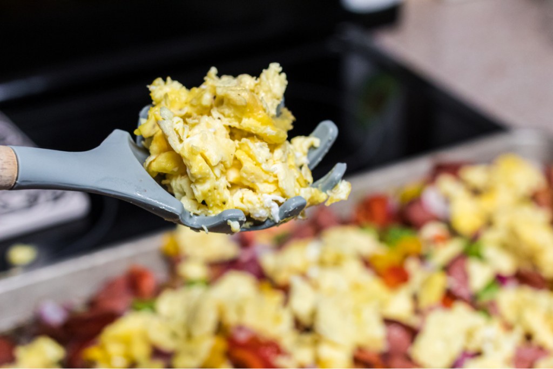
Question: Would a ruler show the scrambled egg at column 230, row 146 as wider than 3.5 cm?
1: No
2: Yes
Answer: 2

